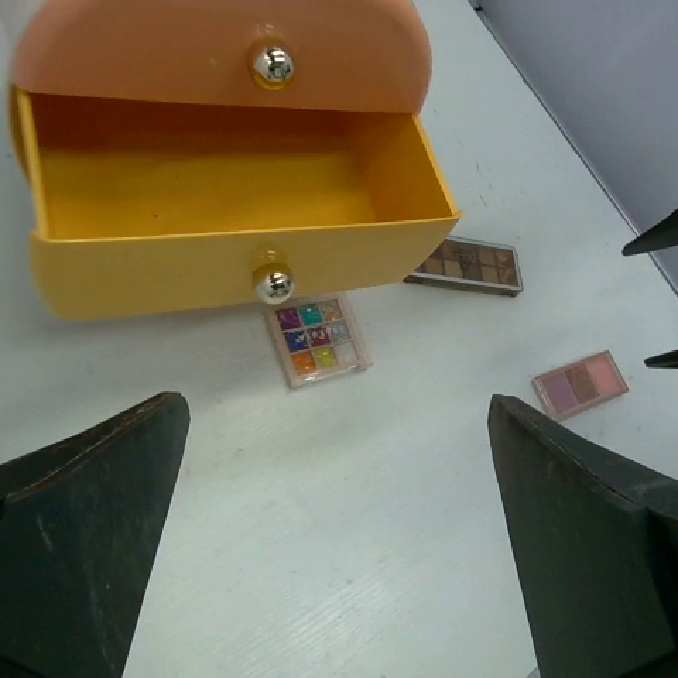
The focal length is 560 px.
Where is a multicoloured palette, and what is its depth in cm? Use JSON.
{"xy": [314, 331], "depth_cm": 45.0}
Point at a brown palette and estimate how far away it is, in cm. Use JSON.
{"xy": [465, 264], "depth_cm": 53.4}
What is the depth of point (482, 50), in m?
0.692
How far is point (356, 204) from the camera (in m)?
0.388
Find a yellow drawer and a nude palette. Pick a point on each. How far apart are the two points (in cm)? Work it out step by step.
Yellow drawer: at (170, 201), depth: about 33.7 cm
Nude palette: at (571, 389), depth: about 53.2 cm
Offset across the image: about 34.6 cm
Depth offset = 53.2 - 33.7 = 19.5 cm
Distance = sqrt(offset across the image^2 + depth offset^2) = sqrt(34.6^2 + 19.5^2) = 39.7 cm
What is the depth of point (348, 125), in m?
0.404
